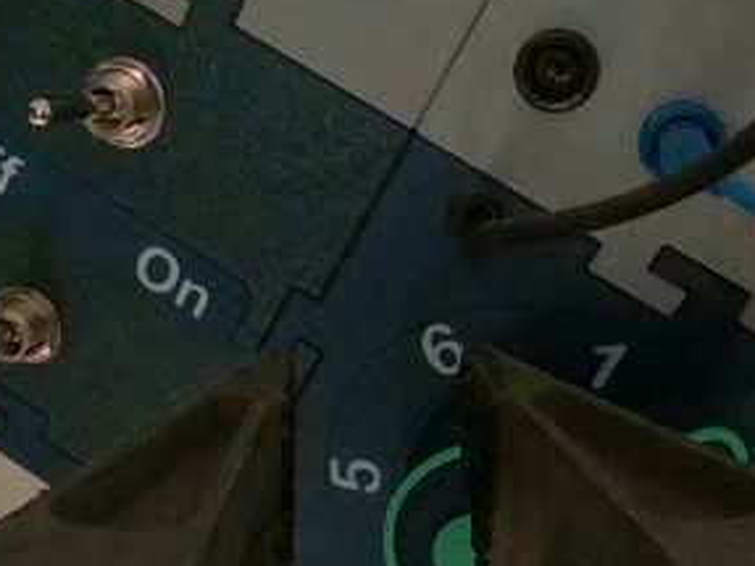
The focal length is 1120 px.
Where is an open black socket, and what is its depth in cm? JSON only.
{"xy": [556, 72], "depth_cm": 18.3}
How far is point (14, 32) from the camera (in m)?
0.212
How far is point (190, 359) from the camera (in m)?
0.220
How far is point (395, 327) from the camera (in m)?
0.205
